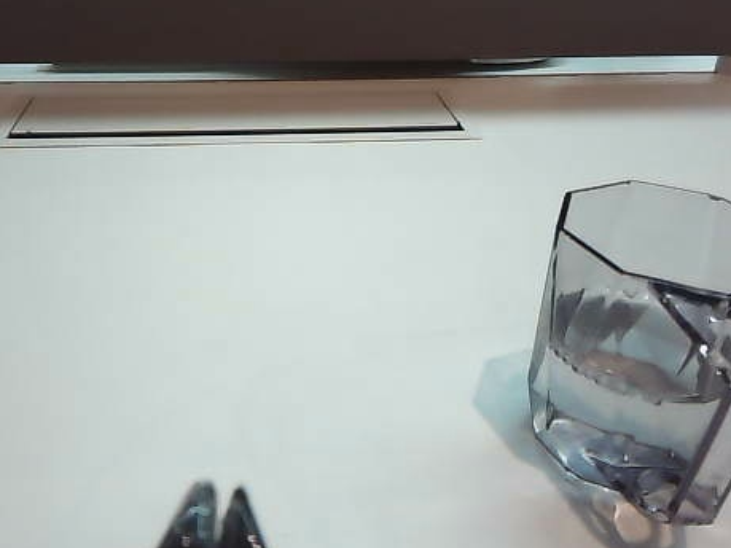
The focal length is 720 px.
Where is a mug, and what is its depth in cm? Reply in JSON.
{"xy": [660, 349], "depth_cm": 23.3}
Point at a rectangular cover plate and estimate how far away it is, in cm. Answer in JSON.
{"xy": [239, 113], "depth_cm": 63.8}
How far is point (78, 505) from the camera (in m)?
0.280
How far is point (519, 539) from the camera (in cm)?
26.8
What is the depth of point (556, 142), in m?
0.589
